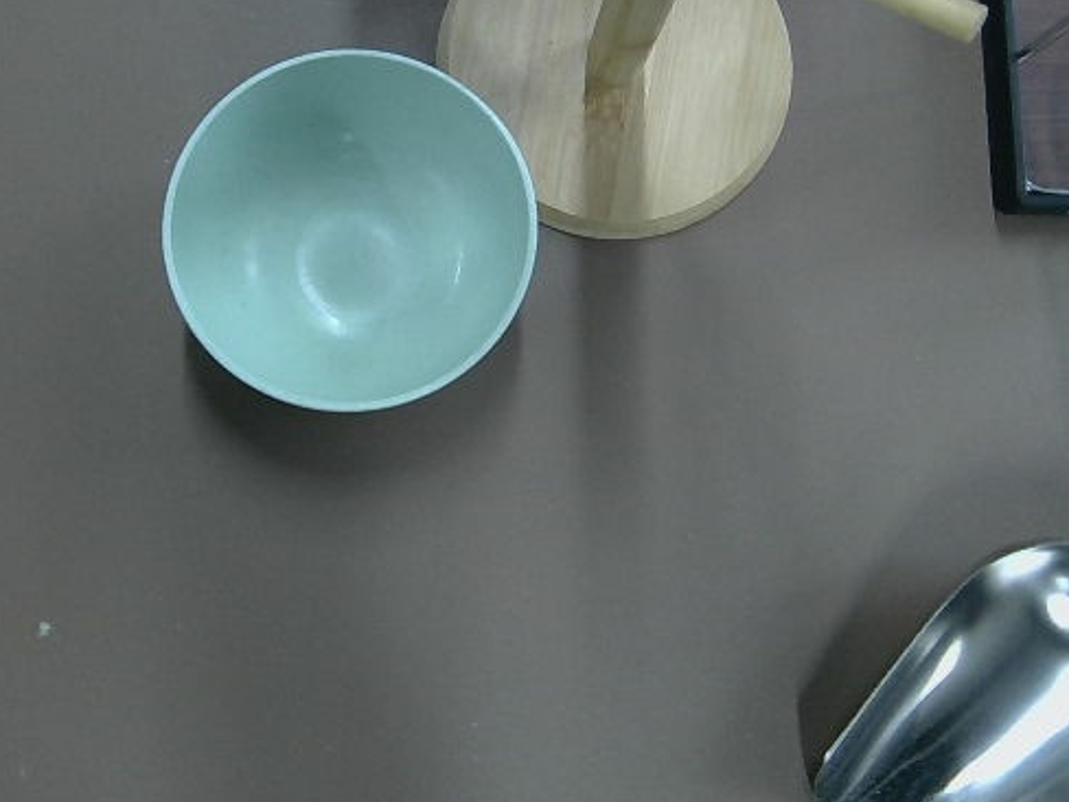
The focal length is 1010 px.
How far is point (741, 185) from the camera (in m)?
0.426
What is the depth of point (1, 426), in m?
0.408
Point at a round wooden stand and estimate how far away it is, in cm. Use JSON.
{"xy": [651, 172], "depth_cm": 42.1}
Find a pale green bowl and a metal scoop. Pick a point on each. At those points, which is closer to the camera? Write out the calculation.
Pale green bowl: pixel (351, 213), depth ≈ 41.8 cm
Metal scoop: pixel (1017, 713), depth ≈ 37.6 cm
Depths: 37.6 < 41.8
Answer: metal scoop
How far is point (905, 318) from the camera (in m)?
0.423
